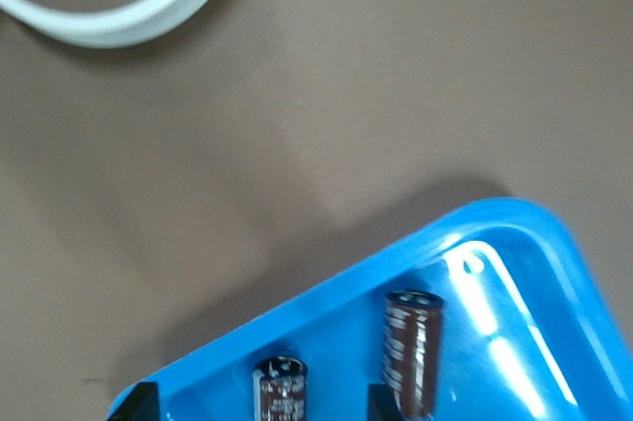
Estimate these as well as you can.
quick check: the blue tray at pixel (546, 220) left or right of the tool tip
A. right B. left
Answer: A
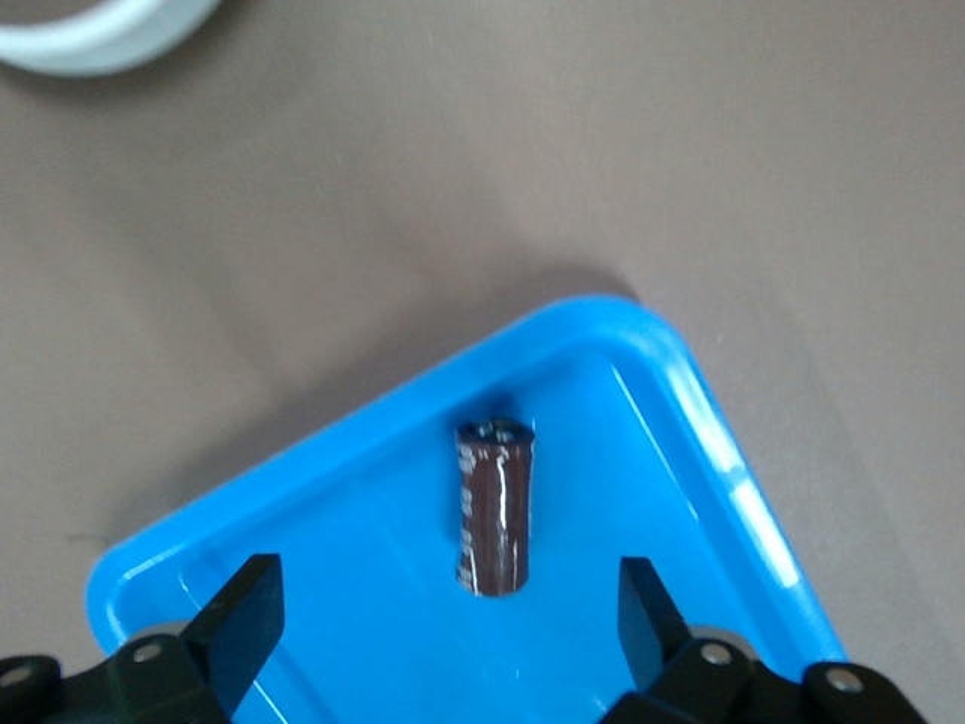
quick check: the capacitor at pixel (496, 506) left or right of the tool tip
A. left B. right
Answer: B
